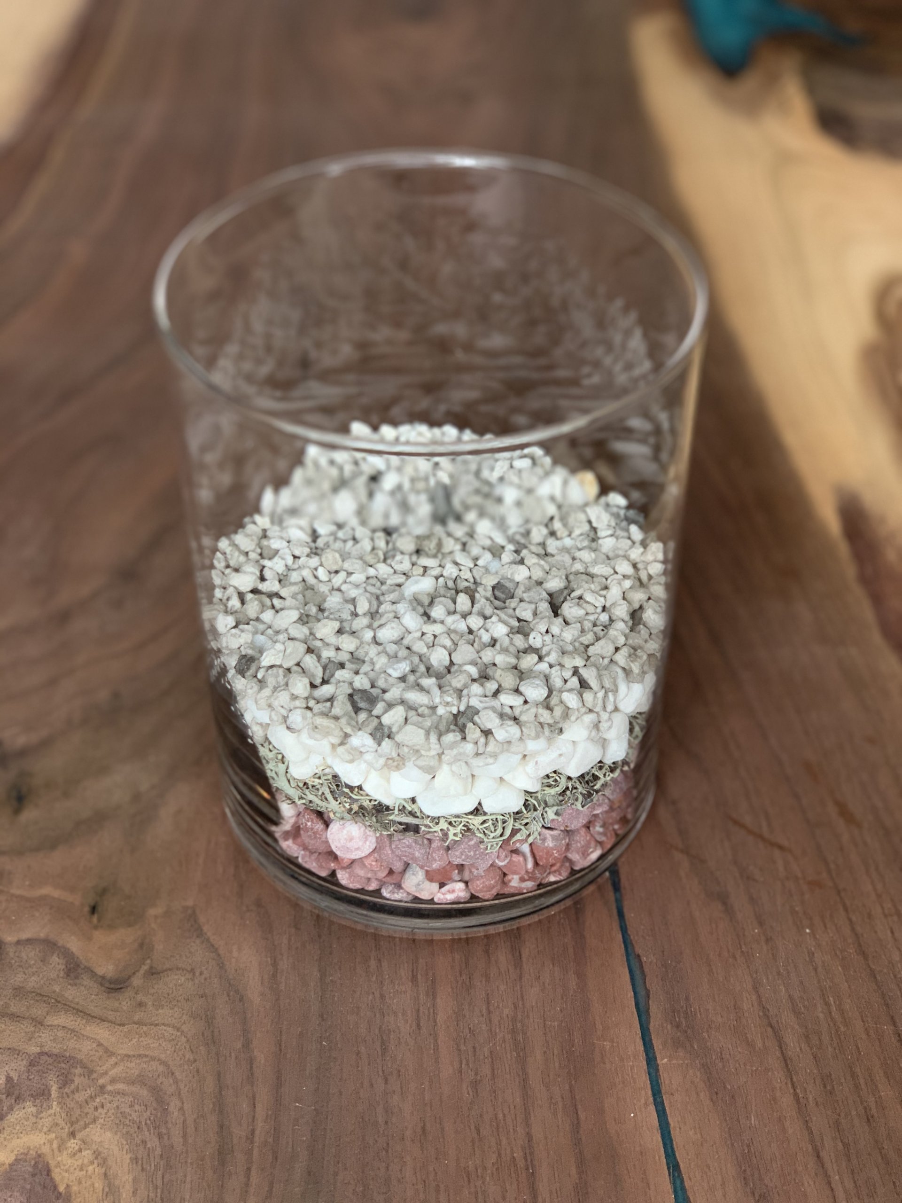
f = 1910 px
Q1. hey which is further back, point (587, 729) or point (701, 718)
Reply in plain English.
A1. When point (587, 729) and point (701, 718) are compared by camera distance, the farther is point (701, 718).

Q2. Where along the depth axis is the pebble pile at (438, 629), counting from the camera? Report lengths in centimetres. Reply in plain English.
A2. In camera coordinates, the pebble pile at (438, 629) has a depth of 40.7 centimetres.

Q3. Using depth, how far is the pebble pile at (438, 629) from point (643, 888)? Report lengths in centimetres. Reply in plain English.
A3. Taking depth into account, the pebble pile at (438, 629) and point (643, 888) are 8.8 centimetres apart.

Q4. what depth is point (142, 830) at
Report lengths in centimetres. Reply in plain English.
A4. Point (142, 830) sits 46.1 centimetres from the camera.

